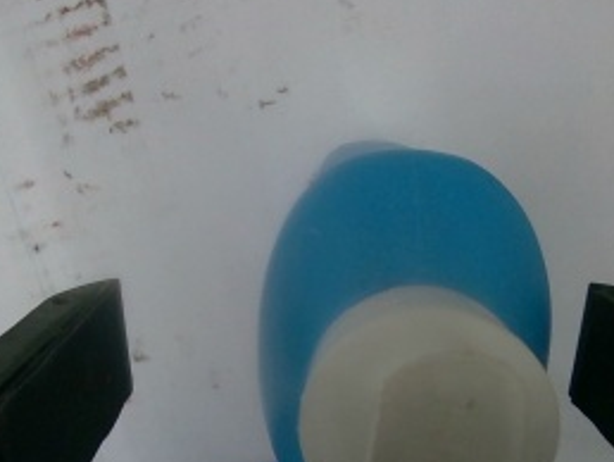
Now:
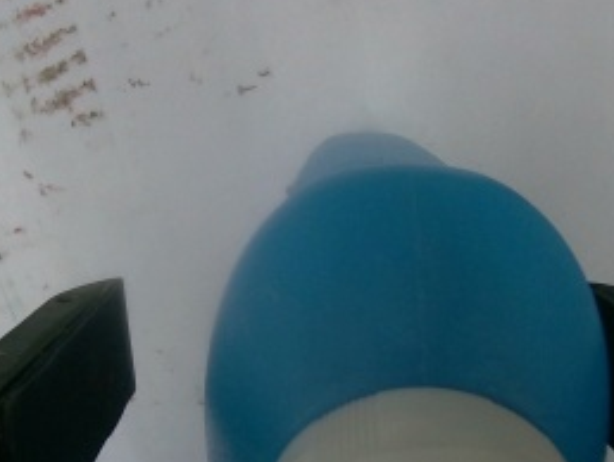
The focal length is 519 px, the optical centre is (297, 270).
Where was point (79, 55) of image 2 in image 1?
[120, 71]
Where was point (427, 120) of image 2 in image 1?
[425, 134]
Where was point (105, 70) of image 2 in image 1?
[143, 83]
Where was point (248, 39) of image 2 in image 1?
[270, 60]
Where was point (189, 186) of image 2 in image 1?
[212, 188]
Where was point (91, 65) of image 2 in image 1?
[130, 79]
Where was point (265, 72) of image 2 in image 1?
[283, 89]
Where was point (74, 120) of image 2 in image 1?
[112, 127]
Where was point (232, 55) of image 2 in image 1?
[255, 74]
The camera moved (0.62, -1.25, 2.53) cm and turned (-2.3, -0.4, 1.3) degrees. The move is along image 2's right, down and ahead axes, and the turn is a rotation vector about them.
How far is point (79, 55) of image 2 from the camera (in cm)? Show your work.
In image 1: (120, 71)
Lens distortion: small
Without the rotation = (120, 71) rotated by (2.3, 0.4, -1.3) degrees = (116, 51)
Disparity in x = 116 - 79 = 37 px
Pixels from centre = 116 - 297 = -181 px
Depth = (focal length * move right - pixels from centre * move ahead) / disparity = (519 * 0.62 - (-181) * 2.53) / 37 = (321.78 - (-457.93)) / 37 = 779.71 / 37 = 21.1 cm
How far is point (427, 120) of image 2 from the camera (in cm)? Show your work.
In image 1: (425, 134)
Lens distortion: small
Without the rotation = (425, 134) rotated by (2.3, 0.4, -1.3) degrees = (427, 108)
Disparity in y = 108 - 120 = -12 px
Pixels from centre = 108 - 270 = -162 px
Depth = (focal length * move down - pixels from centre * move ahead) / disparity = (519 * (-1.25) - (-162) * 2.53) / (-12) = (-648.75 - (-409.86)) / (-12) = -238.89 / (-12) = 19.9 cm
